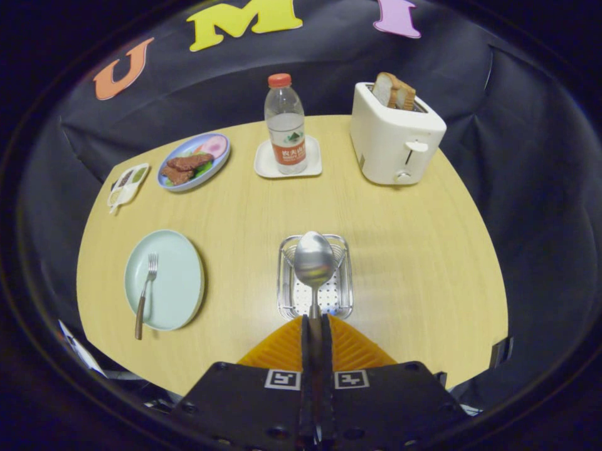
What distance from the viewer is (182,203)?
0.394 meters

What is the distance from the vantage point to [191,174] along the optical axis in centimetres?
40.5

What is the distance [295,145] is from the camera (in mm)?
316

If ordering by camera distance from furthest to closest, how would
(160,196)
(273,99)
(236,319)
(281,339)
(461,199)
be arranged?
(160,196) > (461,199) > (236,319) > (273,99) > (281,339)

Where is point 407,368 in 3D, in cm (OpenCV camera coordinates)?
(4.4, 7.1, 5.6)

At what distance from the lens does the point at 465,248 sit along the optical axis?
0.281 meters

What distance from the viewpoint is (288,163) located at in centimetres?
36.1

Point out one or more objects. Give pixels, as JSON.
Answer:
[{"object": "spoon", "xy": [315, 266]}, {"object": "wire cutlery holder", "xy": [343, 295]}]

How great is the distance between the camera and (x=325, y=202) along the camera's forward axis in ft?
1.188

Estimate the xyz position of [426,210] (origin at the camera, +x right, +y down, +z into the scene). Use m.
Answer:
(0.235, -0.035, 0.330)

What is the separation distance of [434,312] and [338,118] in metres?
0.593

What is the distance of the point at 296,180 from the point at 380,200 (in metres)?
0.170

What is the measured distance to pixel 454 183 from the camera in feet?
1.161

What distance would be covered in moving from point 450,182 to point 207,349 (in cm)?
61.5

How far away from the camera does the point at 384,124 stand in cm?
22.9

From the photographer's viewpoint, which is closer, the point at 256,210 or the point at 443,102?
the point at 256,210

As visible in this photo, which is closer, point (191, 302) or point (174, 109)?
point (191, 302)

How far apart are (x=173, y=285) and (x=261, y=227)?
0.209 meters
